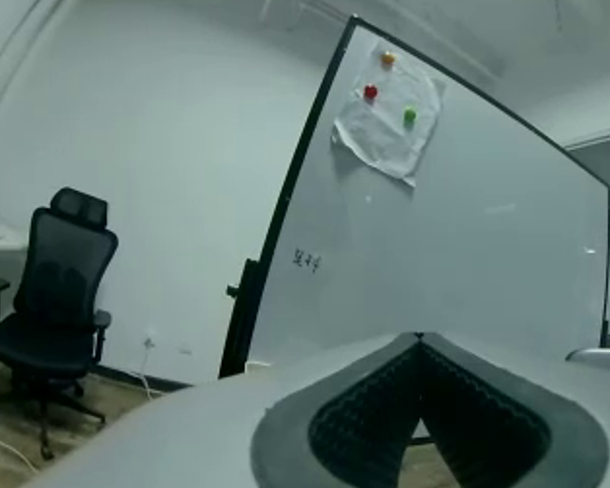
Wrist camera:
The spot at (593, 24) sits 46.7 in from the camera.
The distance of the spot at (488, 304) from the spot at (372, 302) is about 12.0 in.
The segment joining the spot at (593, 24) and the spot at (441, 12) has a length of 57.1 in.
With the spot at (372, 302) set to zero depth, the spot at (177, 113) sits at 58.6 in.
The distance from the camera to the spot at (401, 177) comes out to 22.3 in.
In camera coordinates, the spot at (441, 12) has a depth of 79.6 in.
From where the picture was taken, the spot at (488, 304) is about 23.8 in away.
